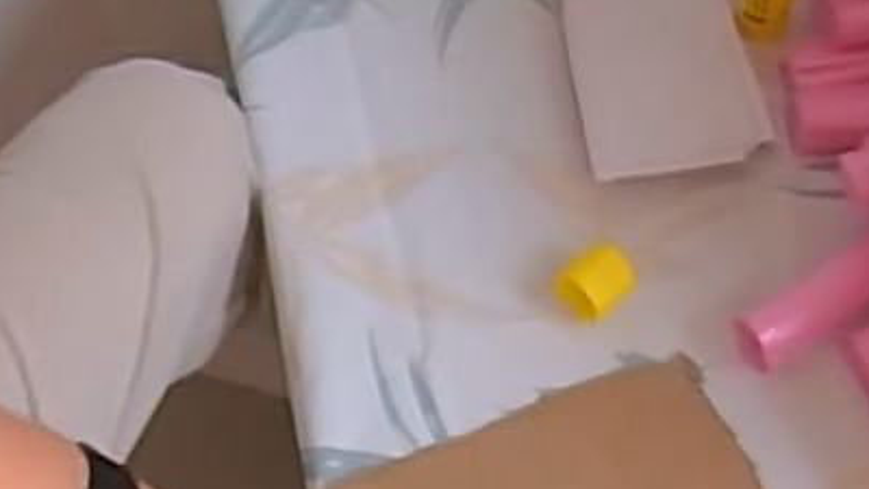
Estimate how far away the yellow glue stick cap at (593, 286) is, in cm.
63.0
